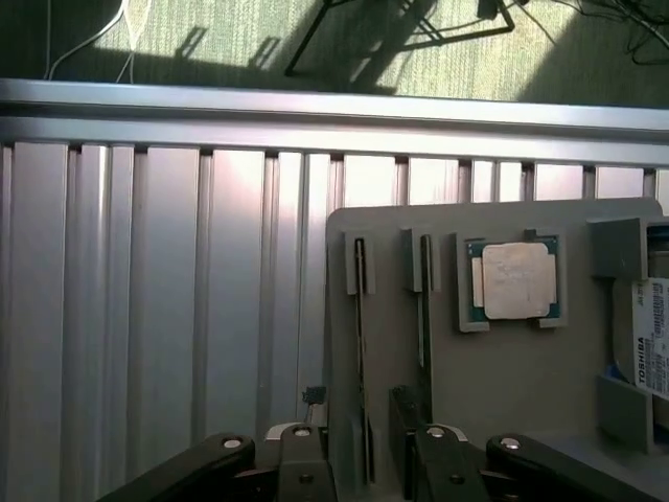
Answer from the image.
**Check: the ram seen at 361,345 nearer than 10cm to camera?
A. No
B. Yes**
A

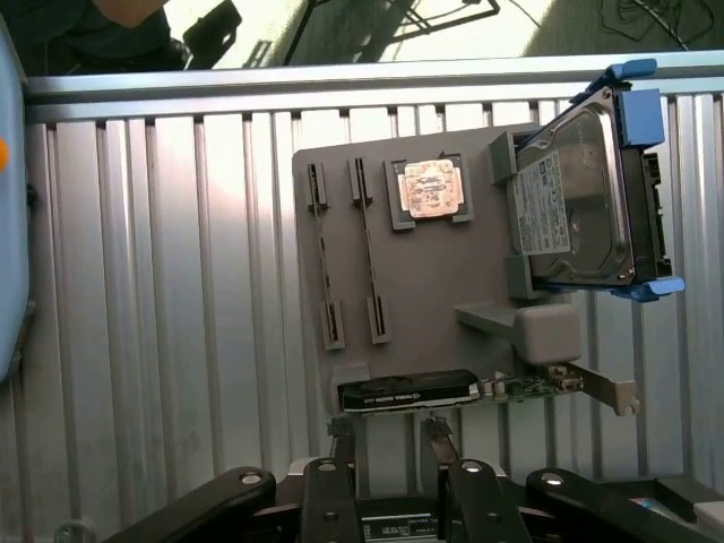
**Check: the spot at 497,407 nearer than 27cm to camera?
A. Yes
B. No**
B

